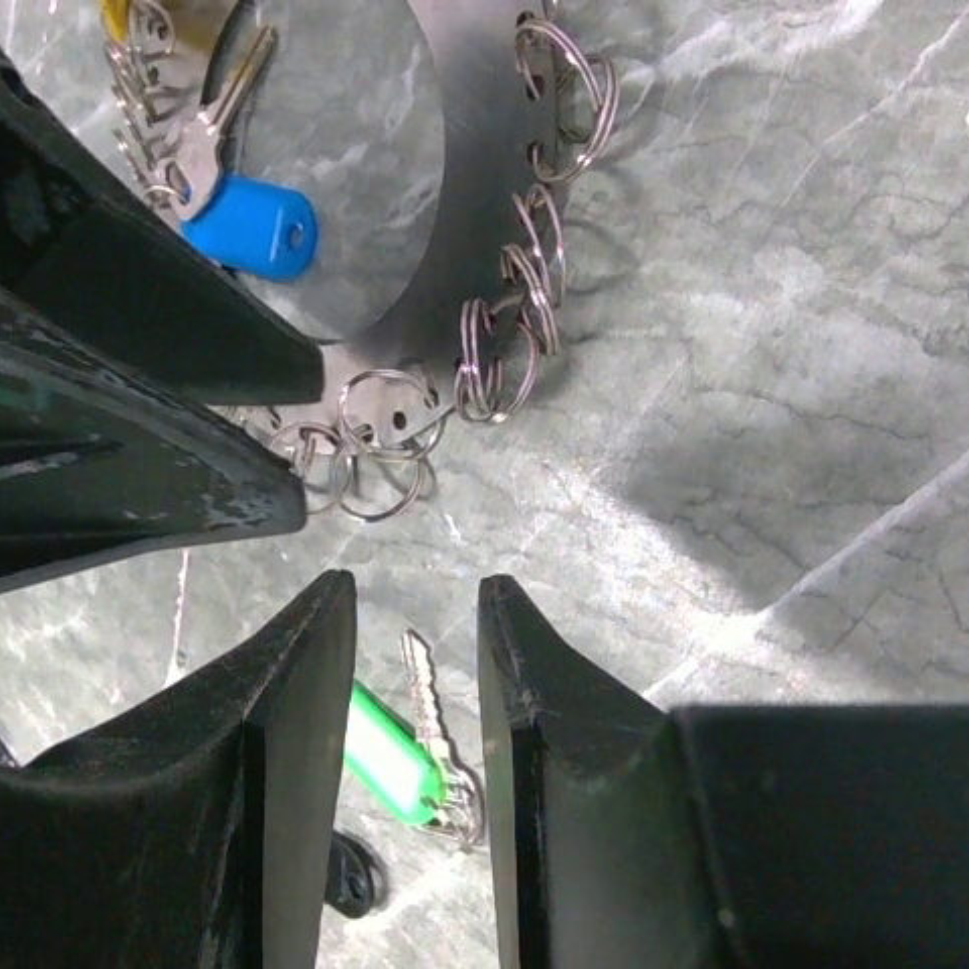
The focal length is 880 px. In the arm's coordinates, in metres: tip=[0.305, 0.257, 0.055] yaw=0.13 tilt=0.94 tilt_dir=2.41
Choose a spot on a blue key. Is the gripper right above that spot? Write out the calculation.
Blue key: pixel (253, 231)
Spot straight below the gripper: (562, 539)
Gap right in the image ≈ -0.085 m
Gap up in the image ≈ 0.065 m
Image right, in the arm's axes = (cos(yaw), sin(yaw)) = (cos(0.13), sin(0.13)) = (0.992, 0.130)
Image up, in the arm's axes = (-sin(yaw), cos(yaw)) = (-0.130, 0.992)
Move = gap right * image right + gap up * image up = -0.085 * (0.992, 0.130) + 0.065 * (-0.130, 0.992) = (-0.093, 0.053) m
Target = tip + move = (0.305, 0.257) + (-0.093, 0.053) = (0.212, 0.310) m
Length of the move = sqrt((-0.093)^2 + 0.053^2) = 0.107 m
Lined up (within 0.02 m)? 0.107 >= 0.02, so no
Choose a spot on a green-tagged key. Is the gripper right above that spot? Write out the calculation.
Green-tagged key: pixel (388, 762)
Spot straight below the gripper: (562, 539)
Gap right in the image ≈ -0.049 m
Gap up in the image ≈ -0.067 m
Image right, in the arm's axes = (cos(yaw), sin(yaw)) = (cos(0.13), sin(0.13)) = (0.992, 0.130)
Image up, in the arm's axes = (-sin(yaw), cos(yaw)) = (-0.130, 0.992)
Move = gap right * image right + gap up * image up = -0.049 * (0.992, 0.130) + (-0.067) * (-0.130, 0.992) = (-0.040, -0.073) m
Target = tip + move = (0.305, 0.257) + (-0.040, -0.073) = (0.265, 0.184) m
Length of the move = sqrt((-0.040)^2 + (-0.073)^2) = 0.083 m
Lined up (within 0.02 m)? 0.083 >= 0.02, so no
